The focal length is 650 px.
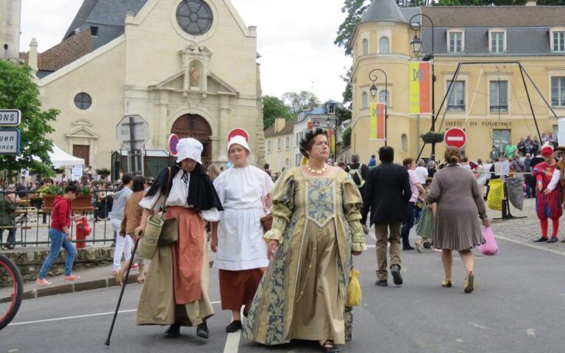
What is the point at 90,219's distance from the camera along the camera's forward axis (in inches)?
629

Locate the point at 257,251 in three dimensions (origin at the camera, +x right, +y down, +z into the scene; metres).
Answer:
(-0.26, 0.76, 6.59)

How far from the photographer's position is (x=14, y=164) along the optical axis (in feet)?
81.1

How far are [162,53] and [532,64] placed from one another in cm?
2691

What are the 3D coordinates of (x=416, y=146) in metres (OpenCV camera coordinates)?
(9.93, -2.22, 48.00)

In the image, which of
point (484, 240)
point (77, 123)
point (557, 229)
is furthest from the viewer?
point (77, 123)

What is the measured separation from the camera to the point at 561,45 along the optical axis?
157 feet

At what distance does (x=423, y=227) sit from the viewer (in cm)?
1312

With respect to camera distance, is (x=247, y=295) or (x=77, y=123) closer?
(x=247, y=295)

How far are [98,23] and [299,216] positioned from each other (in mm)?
49506

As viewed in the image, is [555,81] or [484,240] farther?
[555,81]

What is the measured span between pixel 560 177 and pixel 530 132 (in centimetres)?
3602

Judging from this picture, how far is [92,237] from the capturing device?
50.0ft

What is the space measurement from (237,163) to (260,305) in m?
1.68

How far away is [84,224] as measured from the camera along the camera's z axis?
1420 centimetres

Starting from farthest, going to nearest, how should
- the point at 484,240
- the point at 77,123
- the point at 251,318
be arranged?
the point at 77,123 → the point at 484,240 → the point at 251,318

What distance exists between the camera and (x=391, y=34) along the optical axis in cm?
4700

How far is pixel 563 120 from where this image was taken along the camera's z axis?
24.4m

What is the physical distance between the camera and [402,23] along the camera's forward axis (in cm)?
4747

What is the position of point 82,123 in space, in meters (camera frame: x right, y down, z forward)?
(-12.95, -3.45, 41.69)

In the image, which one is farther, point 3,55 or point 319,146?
point 3,55

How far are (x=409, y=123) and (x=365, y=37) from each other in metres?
7.16

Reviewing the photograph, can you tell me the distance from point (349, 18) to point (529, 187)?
3193cm
